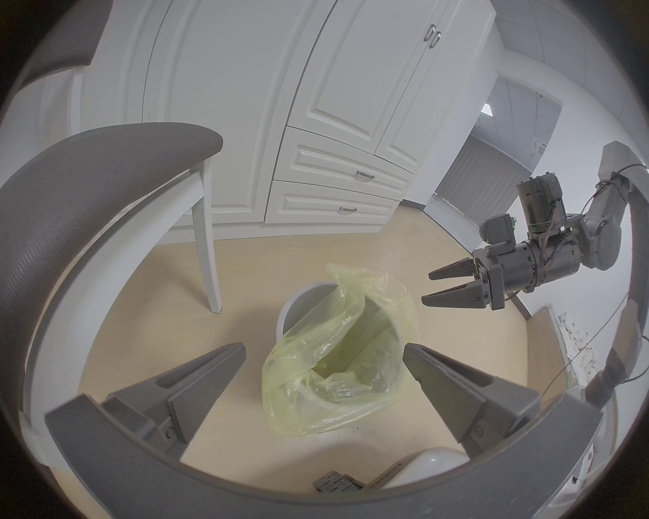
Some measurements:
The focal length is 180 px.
At what distance from the camera does pixel (x=319, y=203) appear (cm)? Don't use digits. Seventy-three centimetres
Estimate the distance between the camera and pixel (x=472, y=218). [cm] Don't use digits. Four hundred fifty-nine centimetres
Give me the depth of pixel (x=421, y=395). [cm] Don't use digits. Forty-four centimetres
How far does the camera sit from pixel (x=351, y=223) (cm)? Don't use digits. Ninety-five centimetres
What's the distance from my viewpoint to pixel (x=402, y=258) (cm)? Don't use digits. One hundred four centimetres
From pixel (x=319, y=203), how far is pixel (x=472, y=218) (cm)? Don't use digits. Six hundred twenty-nine centimetres
Which lies at a shorter distance from the camera: pixel (x=233, y=299) or pixel (x=327, y=413)? Pixel (x=327, y=413)
In the actual world, pixel (x=327, y=413) is how far from pixel (x=351, y=223) (cm)? Don't use digits. Eighty-eight centimetres
